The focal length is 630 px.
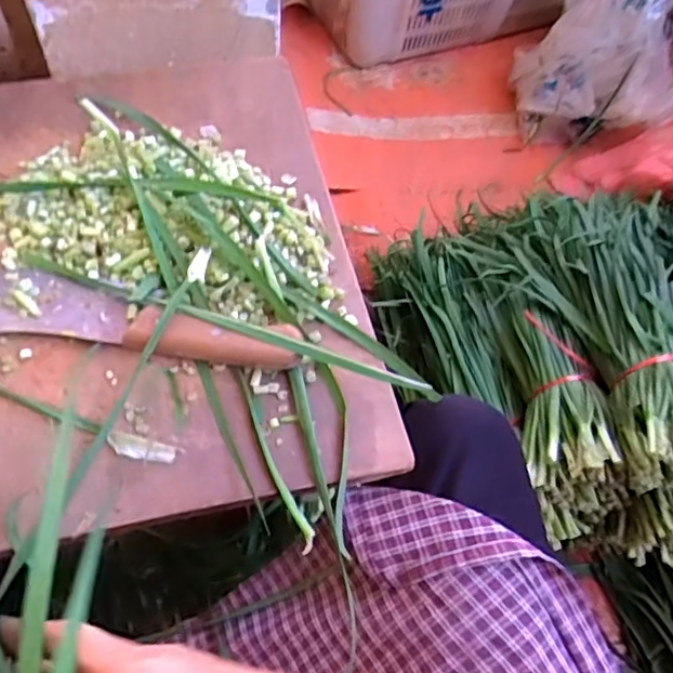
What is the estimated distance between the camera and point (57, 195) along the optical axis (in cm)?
50.4

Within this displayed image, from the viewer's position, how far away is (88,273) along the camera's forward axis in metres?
0.47

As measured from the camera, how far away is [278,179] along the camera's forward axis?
53.7cm

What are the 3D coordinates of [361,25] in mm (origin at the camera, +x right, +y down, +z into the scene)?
(45, -561, 1155)

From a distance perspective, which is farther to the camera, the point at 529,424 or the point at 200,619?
the point at 529,424

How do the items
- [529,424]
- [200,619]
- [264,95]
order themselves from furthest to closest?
1. [529,424]
2. [264,95]
3. [200,619]

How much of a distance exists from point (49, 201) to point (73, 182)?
25mm

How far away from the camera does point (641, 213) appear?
31.11 inches

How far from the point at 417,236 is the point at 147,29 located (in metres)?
0.40

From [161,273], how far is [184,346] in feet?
0.22

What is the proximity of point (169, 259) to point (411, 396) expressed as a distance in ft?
0.68

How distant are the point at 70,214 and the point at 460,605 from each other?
1.321 ft

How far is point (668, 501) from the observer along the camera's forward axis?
60.3cm

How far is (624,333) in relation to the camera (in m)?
0.64

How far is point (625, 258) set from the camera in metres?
0.70

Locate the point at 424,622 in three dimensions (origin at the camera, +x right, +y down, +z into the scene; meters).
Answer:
(0.055, 0.180, 0.389)

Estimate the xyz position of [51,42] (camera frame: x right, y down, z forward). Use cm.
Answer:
(-30.8, -31.6, 68.1)

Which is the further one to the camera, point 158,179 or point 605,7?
point 605,7

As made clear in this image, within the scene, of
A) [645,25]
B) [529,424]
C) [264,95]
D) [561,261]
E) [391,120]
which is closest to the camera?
[264,95]

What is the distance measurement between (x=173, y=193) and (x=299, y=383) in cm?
18.5

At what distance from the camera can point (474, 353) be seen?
73.5 centimetres

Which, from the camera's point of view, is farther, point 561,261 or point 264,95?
point 561,261

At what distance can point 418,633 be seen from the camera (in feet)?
1.28
